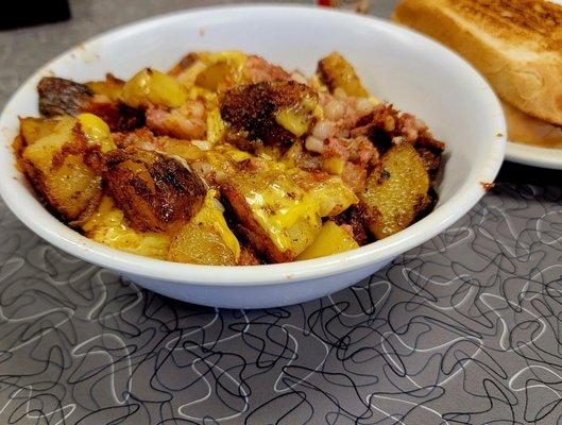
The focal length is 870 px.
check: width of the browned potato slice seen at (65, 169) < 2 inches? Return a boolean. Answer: True
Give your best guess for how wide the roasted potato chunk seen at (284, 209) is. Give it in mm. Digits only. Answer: 27
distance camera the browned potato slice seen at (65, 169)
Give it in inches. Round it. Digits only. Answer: 11
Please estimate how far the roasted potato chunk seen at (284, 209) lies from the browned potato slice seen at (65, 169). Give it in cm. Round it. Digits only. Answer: 7
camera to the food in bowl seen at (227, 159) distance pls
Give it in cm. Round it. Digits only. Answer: 29
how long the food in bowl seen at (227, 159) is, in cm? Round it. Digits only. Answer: 14
